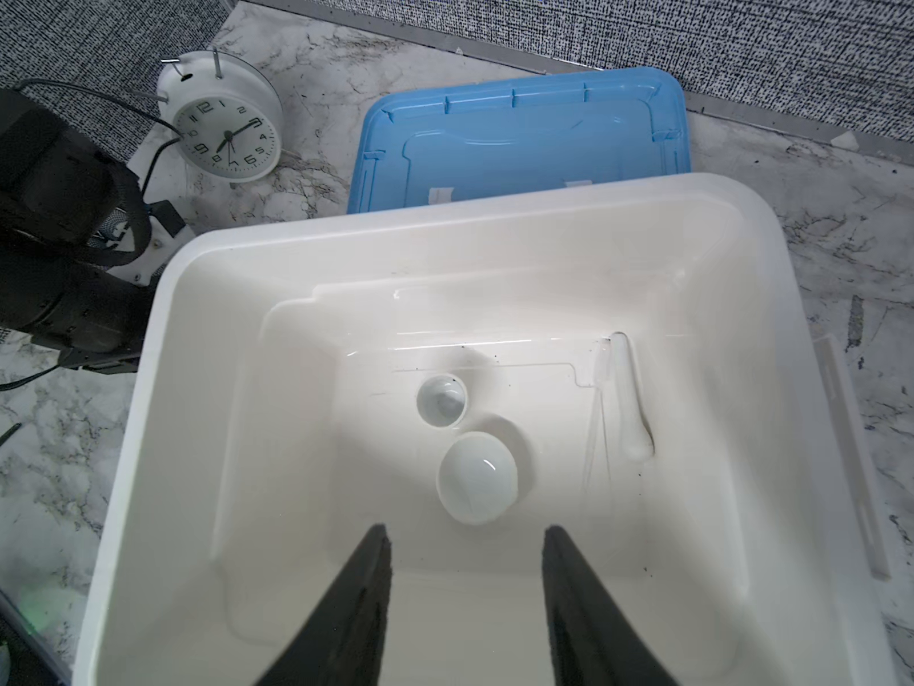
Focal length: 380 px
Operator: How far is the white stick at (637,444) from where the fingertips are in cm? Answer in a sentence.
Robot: From the fingertips, the distance to the white stick comes to 25.5 centimetres.
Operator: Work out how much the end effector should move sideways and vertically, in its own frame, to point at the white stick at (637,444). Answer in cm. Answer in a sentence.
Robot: In the gripper frame, pointing the fingers straight at the white stick at (637,444) calls for a shift of 13.9 centimetres right and 12.7 centimetres down.
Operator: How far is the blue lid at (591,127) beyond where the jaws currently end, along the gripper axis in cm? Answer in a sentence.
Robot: The gripper's remaining advance to be level with the blue lid is 37.5 centimetres.
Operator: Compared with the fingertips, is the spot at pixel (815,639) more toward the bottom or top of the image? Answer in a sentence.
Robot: The spot at pixel (815,639) is nearer the bottom of the image than the fingertips.
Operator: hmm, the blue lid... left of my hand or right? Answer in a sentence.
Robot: To line up with the blue lid, the gripper must shift right.
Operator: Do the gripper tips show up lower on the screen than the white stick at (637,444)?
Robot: Yes.
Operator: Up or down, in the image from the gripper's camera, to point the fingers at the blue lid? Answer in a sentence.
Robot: Seen from the hand camera, aiming at the blue lid calls for a shift up.
